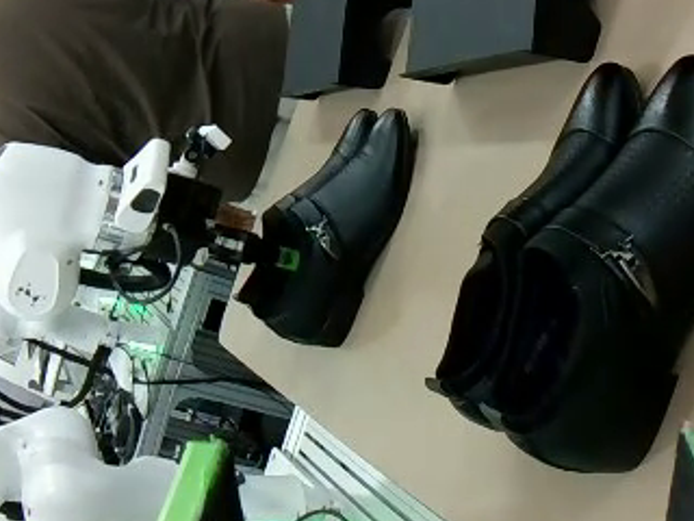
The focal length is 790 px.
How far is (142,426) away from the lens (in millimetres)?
2244

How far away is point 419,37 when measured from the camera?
754mm

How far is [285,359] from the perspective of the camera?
971mm

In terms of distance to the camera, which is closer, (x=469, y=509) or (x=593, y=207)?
(x=593, y=207)

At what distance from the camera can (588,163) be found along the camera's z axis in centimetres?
50.6

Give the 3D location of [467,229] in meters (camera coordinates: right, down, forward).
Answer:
(0.109, -0.028, 0.702)

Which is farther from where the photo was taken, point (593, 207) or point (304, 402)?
point (304, 402)

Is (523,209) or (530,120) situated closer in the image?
(523,209)

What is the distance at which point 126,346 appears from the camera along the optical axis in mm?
2496

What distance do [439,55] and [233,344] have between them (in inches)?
23.83

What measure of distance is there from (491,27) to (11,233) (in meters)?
0.495

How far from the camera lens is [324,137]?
1096 mm

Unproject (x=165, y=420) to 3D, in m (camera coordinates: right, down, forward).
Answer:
(-0.530, 0.460, 2.203)

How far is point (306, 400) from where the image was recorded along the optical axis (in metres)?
0.882

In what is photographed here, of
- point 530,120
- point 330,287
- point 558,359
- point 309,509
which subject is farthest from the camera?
point 309,509

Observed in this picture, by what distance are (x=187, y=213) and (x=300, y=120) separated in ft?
1.529

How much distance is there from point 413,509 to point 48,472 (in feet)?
1.486

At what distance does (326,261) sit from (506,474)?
1.088 feet

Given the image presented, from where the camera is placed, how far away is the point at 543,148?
633mm

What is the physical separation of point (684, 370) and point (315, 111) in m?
0.827

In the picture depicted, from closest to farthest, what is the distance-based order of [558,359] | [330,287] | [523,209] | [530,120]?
[558,359] < [523,209] < [530,120] < [330,287]

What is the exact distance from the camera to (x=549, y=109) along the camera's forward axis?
642 mm

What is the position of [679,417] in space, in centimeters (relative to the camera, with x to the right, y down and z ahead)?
(19.6, 9.5, 42.9)
